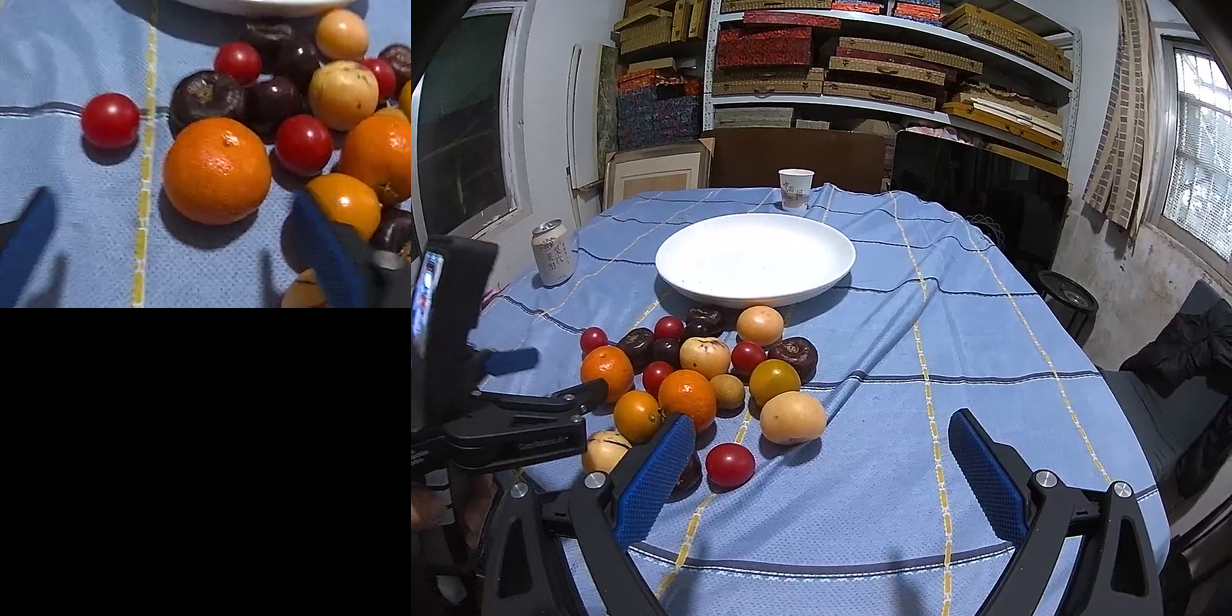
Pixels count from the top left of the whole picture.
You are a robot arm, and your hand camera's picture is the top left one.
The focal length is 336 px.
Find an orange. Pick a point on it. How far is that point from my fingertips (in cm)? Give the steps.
Where the fingertips would meet: at (171, 191), depth: about 13.1 cm
Orange: at (216, 170), depth: about 12.6 cm
Ahead = object depth - fingertip depth = 12.6 - 13.1 = -0.5 cm
Right of the fingertips: about 1.7 cm
Down from the fingertips: about -0.9 cm
Total distance = sqrt(ahead^2 + right^2 + down^2) = sqrt((-0.5)^2 + 1.7^2 + (-0.9)^2) = 2.0 cm
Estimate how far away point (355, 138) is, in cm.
13.7
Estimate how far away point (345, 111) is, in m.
0.16
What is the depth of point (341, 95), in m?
0.15
